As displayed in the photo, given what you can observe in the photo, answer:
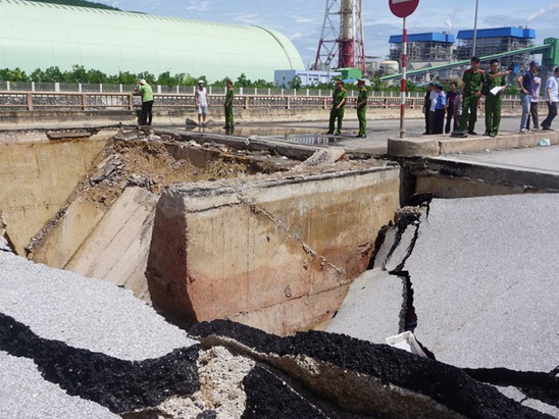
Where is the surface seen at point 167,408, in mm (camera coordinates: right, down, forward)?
(-752, 1338, 3670)

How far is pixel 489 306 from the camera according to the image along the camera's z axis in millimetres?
5346

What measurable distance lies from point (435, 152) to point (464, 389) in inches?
221

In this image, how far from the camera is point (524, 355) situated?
14.7 feet

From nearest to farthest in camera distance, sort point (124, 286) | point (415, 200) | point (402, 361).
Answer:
point (402, 361) < point (415, 200) < point (124, 286)

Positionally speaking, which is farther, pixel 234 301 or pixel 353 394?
pixel 234 301

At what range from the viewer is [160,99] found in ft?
70.6

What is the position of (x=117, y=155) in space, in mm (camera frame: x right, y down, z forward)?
(-3841, -1285, 12934)

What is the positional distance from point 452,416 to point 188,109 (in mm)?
16883

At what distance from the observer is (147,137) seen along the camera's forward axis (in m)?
13.1

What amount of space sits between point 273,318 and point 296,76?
40.0 m

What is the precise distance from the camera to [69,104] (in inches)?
751

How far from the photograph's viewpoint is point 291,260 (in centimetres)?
707

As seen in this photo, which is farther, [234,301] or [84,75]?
[84,75]

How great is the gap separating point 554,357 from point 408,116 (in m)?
23.3

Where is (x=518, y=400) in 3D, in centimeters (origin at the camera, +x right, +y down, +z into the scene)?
(178, 142, 407)

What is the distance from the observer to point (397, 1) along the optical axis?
28.3 ft

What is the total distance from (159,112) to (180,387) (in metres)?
15.0

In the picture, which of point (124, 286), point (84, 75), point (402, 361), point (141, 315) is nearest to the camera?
point (402, 361)

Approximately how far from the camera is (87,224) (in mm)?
12313

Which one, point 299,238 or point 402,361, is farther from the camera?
point 299,238

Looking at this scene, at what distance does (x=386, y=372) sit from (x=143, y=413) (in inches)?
64.5

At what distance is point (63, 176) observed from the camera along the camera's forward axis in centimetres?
1231
